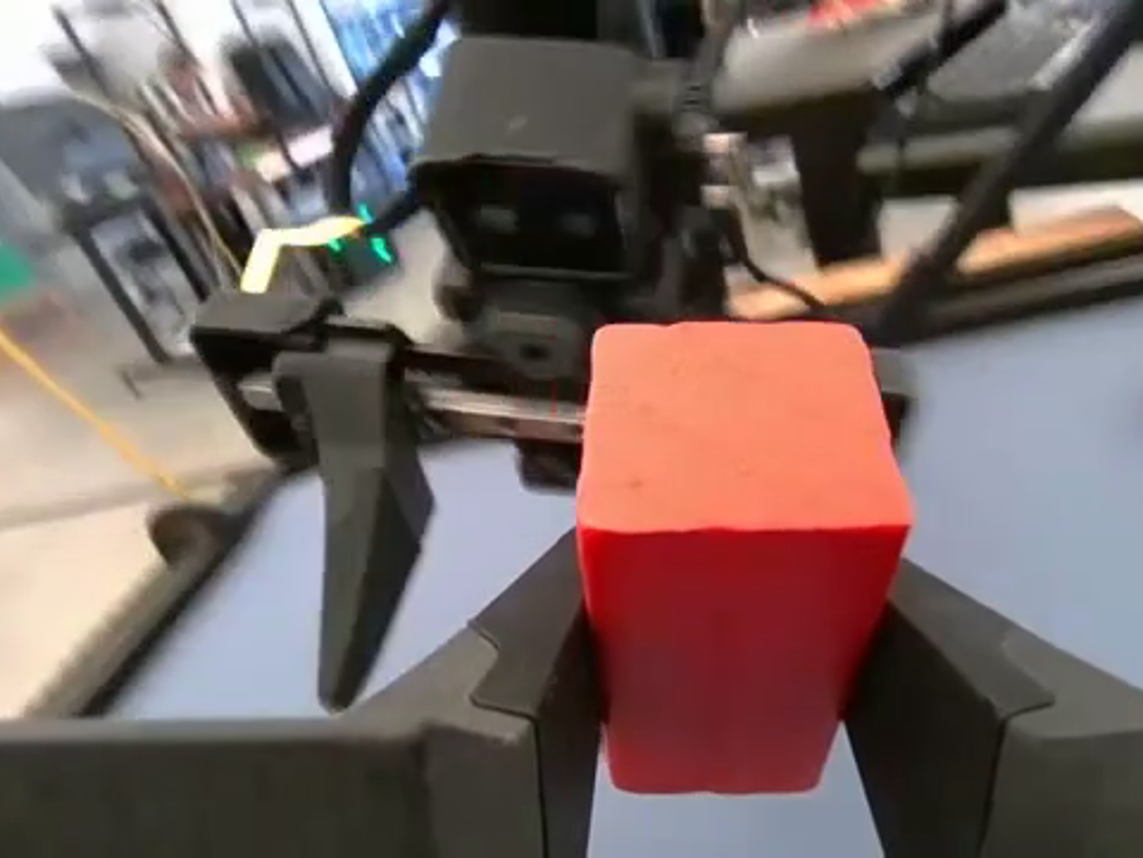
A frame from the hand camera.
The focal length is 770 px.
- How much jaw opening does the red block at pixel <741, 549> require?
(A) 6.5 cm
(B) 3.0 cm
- B
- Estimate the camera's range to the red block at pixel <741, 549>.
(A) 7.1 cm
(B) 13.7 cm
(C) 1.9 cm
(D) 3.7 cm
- A
